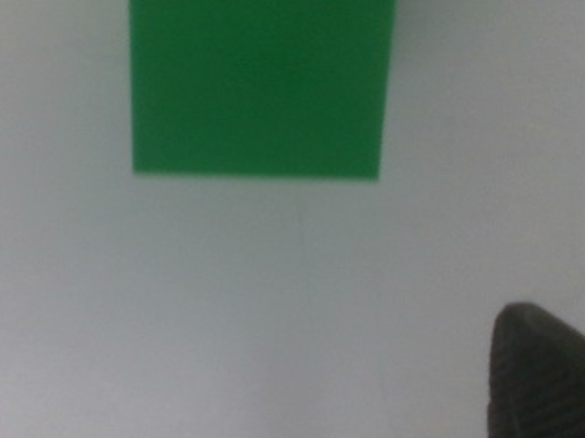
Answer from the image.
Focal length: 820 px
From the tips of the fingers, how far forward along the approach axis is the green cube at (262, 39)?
4.7 centimetres
